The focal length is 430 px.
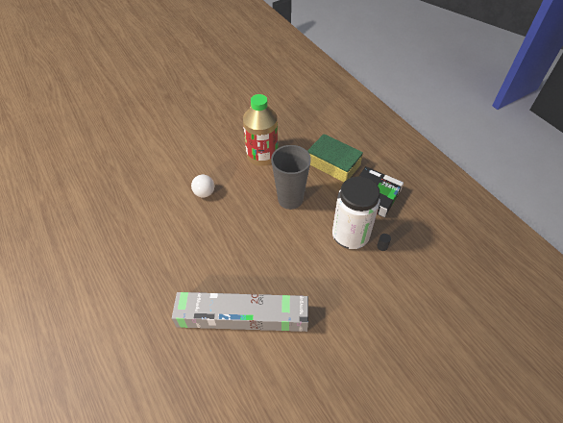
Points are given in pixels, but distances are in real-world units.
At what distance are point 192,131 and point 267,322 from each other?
477 millimetres

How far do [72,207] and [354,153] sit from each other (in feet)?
1.784

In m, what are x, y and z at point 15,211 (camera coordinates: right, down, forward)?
(-0.494, -0.001, 0.800)

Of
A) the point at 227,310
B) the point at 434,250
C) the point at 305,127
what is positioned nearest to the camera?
the point at 227,310

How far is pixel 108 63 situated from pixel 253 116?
51.6 centimetres

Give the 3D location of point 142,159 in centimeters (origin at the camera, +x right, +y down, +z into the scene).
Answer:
(-28.2, -10.7, 87.6)

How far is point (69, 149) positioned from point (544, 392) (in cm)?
94.4

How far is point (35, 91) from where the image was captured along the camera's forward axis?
1.009 m

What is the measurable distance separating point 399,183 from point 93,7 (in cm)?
102.1

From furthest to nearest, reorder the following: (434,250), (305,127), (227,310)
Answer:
(305,127)
(434,250)
(227,310)

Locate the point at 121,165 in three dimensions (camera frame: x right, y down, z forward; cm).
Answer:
(-32.2, -9.2, 86.6)

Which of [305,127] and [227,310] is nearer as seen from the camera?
[227,310]

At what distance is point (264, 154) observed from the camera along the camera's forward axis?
0.837 meters

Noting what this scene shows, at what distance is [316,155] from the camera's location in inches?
32.60

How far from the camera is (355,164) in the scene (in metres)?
0.829

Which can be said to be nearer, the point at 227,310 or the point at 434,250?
the point at 227,310

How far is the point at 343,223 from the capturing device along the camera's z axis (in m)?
0.691

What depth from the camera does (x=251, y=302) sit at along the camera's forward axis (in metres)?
0.647

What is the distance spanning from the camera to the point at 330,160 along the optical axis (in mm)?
819

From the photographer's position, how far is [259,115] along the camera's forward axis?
77.7cm

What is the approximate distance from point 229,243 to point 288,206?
129 millimetres

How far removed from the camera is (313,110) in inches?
37.88

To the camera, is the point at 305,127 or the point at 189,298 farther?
the point at 305,127
